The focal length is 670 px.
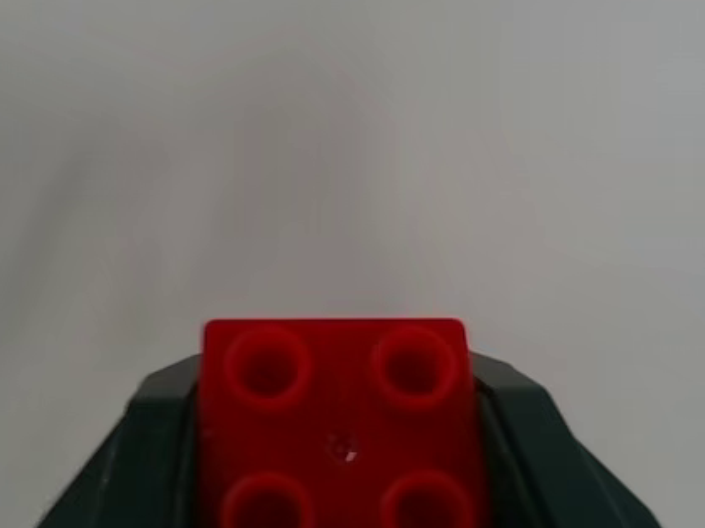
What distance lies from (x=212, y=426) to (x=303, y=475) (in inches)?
0.45

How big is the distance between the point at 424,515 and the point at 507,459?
1.1cm

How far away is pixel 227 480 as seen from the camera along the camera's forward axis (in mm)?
70

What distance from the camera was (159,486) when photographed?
0.197 feet

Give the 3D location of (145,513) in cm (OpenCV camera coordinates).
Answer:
(-1.9, 2.3, 5.8)

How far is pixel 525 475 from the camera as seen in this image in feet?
0.215

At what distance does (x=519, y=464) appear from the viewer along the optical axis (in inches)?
2.65

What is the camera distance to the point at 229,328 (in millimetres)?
76

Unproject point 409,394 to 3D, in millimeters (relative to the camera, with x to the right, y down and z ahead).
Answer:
(6, 15, 75)

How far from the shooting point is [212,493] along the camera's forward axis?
6.9 cm

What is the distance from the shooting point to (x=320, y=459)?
2.80 inches

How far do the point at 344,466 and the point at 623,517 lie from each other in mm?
28

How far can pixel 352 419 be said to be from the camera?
0.074 metres

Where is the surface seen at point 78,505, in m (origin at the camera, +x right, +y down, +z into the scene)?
(-0.026, 0.023, 0.059)

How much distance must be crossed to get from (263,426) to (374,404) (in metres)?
0.013

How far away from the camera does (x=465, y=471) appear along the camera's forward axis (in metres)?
0.072
